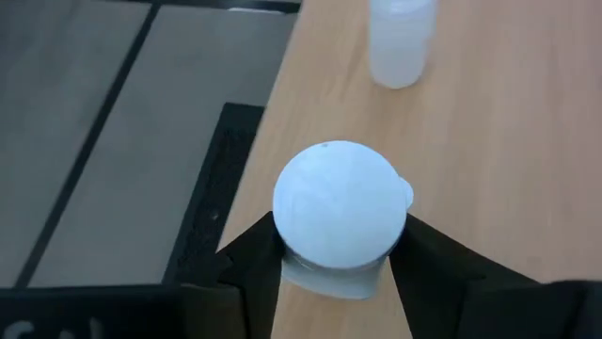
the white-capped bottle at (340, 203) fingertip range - 28 millimetres
